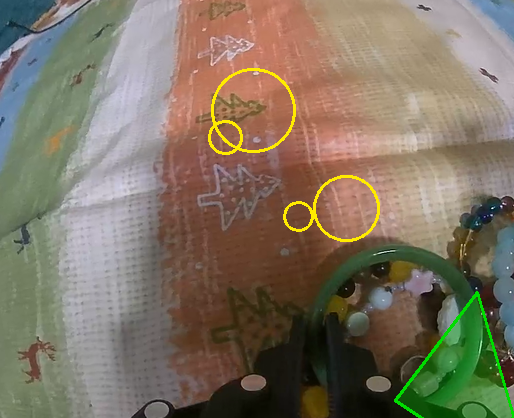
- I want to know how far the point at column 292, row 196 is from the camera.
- ~148 millimeters
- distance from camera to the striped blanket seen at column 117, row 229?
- ~154 millimeters
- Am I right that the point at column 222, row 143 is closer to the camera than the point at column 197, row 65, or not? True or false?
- true
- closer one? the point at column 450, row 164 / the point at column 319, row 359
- the point at column 319, row 359
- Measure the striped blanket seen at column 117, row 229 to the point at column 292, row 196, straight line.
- ~94 millimeters
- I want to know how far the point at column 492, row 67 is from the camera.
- ~176 millimeters
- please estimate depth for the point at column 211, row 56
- ~213 millimeters
